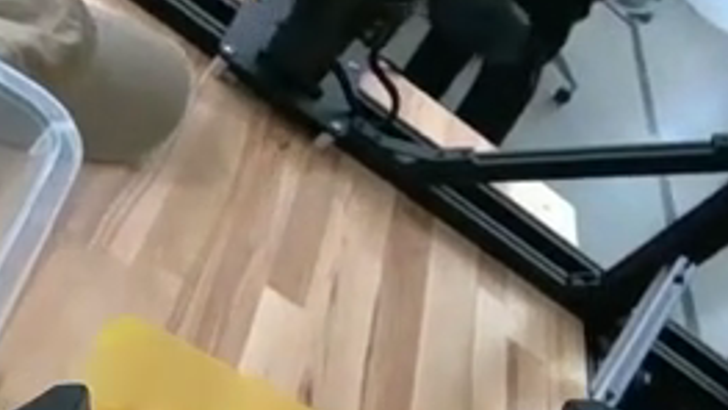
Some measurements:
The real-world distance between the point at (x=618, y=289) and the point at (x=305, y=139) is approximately 0.328m.
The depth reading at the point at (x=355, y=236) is 0.729m.
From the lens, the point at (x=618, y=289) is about 0.859m away.
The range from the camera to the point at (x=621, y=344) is 0.825m.
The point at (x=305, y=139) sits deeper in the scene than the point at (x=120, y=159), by 0.165m.
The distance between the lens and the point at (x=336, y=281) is 0.677m.
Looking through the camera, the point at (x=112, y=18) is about 0.617m away.
